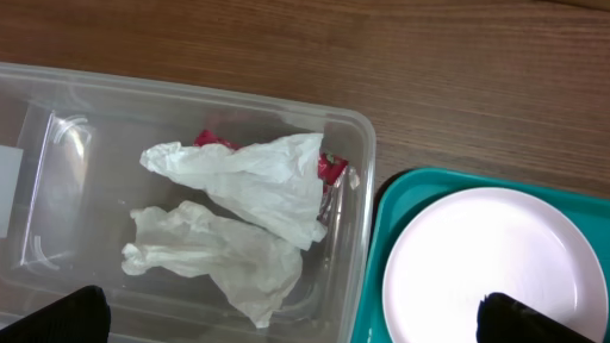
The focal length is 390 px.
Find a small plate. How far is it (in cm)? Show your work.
Pixel: (491, 241)
Opposite edges: (385, 318), (589, 245)
Apparent size = √((589 - 385)² + (318 - 245)²) = 217 px
Physical size ≈ 18.4 cm
Depth = focal length × physical size / apparent size = 390 × 18.4 / 217 = 33.1 cm
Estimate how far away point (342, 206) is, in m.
0.356
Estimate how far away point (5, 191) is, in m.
0.344
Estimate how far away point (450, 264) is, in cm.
34.5
